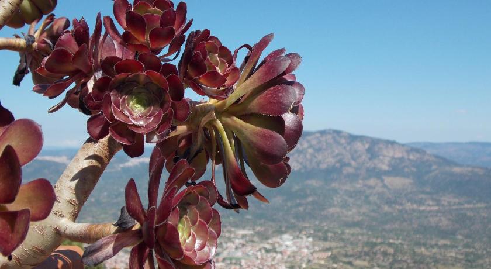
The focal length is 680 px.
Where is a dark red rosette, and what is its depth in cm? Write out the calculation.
Pixel: (246, 127)
Endpoints: (212, 179), (294, 53)
Size in pixels = √((294 − 212)² + (179 − 53)²) = 150 px
Actual size ≈ 16.6 cm
Distance = focal length × actual size / size in pixels = 680 × 16.6 / 150 = 75.3 cm
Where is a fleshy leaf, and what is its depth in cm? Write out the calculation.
Pixel: (258, 140)
Endpoints: (221, 117), (284, 157)
Size in pixels = √((284 − 221)² + (157 − 117)²) = 75 px
Actual size ≈ 7.8 cm
Distance = focal length × actual size / size in pixels = 680 × 7.8 / 75 = 70.7 cm
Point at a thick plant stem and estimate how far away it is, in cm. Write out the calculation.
Pixel: (89, 231)
Endpoints: (61, 233), (139, 227)
Size in pixels = √((139 − 61)² + (233 − 227)²) = 78 px
Actual size ≈ 7.3 cm
Distance = focal length × actual size / size in pixels = 680 × 7.3 / 78 = 63.6 cm
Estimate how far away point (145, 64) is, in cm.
68.5
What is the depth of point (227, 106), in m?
0.752
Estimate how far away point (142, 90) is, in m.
0.690
